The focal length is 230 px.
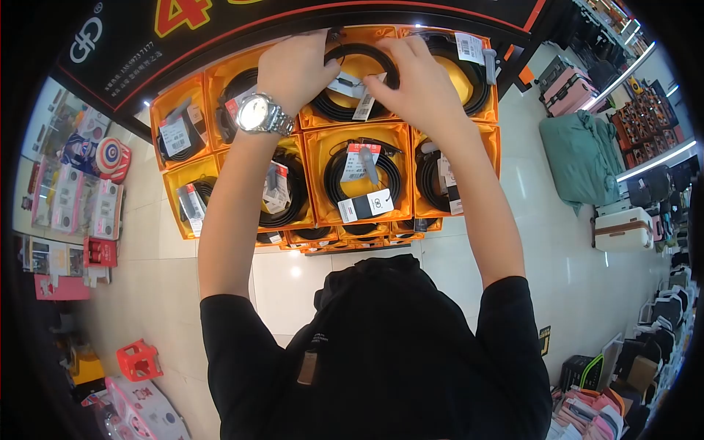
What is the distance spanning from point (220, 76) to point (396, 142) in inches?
12.71

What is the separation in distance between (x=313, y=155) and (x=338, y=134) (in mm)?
61

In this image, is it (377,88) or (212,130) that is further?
(212,130)

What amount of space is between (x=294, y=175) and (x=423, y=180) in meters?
0.20

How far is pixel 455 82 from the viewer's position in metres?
0.29

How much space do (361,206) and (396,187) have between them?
6.1 cm

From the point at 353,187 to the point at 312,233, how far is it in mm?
320

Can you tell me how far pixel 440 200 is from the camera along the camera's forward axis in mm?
339

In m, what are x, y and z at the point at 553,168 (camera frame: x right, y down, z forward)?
(1.793, -0.563, 1.472)

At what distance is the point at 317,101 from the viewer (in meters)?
0.28

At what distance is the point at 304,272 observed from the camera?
4.31 meters

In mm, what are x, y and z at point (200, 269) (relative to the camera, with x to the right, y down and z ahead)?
(-191, 48, 218)

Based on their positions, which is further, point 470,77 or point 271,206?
point 271,206

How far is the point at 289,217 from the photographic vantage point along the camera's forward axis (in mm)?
355

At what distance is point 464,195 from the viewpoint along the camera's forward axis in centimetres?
26.0

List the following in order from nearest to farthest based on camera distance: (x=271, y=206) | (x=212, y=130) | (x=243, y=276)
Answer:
(x=243, y=276) < (x=212, y=130) < (x=271, y=206)

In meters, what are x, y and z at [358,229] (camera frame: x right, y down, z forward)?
(-0.005, 0.000, 0.639)

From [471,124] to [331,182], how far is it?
0.21 metres

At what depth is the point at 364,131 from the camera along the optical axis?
0.35 m

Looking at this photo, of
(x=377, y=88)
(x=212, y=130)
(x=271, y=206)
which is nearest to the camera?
(x=377, y=88)

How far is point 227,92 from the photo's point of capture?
256mm

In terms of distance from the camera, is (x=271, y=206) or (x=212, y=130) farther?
(x=271, y=206)

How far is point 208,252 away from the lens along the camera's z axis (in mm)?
212
